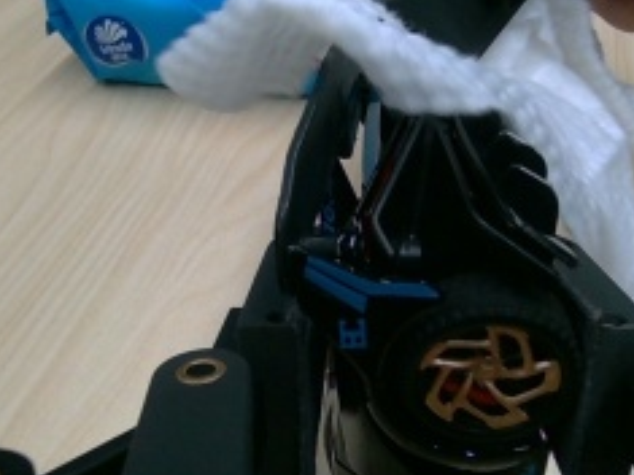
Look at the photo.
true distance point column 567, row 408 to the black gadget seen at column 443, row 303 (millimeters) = 21
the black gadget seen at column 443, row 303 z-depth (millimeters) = 72
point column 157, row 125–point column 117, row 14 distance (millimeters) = 58
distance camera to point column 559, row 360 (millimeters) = 71
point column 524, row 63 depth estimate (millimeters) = 114
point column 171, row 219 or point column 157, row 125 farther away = point column 157, row 125
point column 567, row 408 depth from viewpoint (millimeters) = 71
